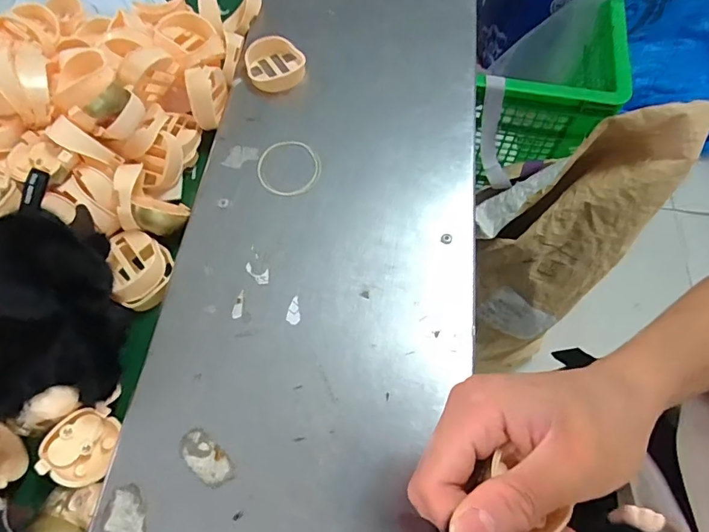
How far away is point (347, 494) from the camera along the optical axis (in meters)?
0.308

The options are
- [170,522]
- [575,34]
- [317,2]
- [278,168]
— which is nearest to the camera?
[170,522]

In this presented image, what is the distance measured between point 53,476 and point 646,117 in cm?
73.4

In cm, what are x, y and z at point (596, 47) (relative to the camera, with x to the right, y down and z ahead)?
(49.7, -44.7, 97.1)

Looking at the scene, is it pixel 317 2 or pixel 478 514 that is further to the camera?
pixel 317 2

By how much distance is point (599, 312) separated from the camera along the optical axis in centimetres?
129.9

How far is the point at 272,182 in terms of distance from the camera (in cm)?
41.1

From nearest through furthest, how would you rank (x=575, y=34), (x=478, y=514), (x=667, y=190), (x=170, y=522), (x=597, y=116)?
(x=478, y=514), (x=170, y=522), (x=667, y=190), (x=597, y=116), (x=575, y=34)

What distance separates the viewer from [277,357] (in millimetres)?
346

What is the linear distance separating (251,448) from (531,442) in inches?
7.42

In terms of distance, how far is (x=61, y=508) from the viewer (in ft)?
1.029

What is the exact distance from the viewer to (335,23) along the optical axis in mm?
497

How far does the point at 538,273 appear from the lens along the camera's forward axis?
2.459 ft

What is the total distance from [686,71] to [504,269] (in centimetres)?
89.8

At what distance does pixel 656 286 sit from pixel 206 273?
4.308ft

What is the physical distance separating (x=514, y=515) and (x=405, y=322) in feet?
0.597

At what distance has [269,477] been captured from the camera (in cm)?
31.1

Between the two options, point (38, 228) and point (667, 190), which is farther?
point (667, 190)

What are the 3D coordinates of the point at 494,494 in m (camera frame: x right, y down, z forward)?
(0.058, 0.094, 0.195)

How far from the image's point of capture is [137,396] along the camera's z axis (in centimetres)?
33.1

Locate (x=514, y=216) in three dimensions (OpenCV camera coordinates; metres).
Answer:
(0.251, -0.078, 0.743)

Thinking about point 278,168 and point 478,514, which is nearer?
point 478,514

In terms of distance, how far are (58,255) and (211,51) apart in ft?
0.778
